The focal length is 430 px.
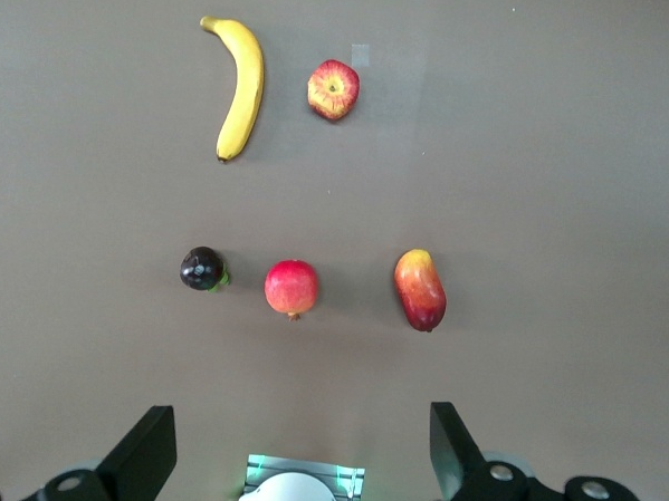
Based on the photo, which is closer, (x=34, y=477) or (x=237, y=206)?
(x=237, y=206)

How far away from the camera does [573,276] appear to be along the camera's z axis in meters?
0.658

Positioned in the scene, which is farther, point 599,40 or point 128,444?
point 599,40

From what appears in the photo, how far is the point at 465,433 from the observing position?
12.7 centimetres

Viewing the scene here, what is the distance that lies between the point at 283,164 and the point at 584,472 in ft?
2.378

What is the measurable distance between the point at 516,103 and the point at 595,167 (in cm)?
15.1

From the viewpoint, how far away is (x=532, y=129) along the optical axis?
608 mm

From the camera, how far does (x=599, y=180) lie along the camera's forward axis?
62.3 centimetres

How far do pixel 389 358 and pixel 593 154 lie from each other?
0.427 m

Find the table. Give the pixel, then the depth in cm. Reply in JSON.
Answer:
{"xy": [304, 447], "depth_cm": 73.5}

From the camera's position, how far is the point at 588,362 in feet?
2.265

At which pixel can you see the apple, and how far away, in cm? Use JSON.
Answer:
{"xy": [332, 89], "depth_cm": 56.7}

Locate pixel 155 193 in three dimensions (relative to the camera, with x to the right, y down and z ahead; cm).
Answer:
(-26.4, -8.4, 63.7)

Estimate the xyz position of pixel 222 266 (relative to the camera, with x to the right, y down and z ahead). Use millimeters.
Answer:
(-163, 23, 633)

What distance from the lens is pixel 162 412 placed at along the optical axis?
0.139 m

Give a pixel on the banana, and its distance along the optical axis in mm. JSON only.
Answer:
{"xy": [241, 87], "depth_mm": 567}

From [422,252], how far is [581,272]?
0.827 ft

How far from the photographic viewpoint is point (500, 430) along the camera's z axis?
72.2 cm

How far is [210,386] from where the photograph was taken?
70.9 centimetres

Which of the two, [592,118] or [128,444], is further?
[592,118]
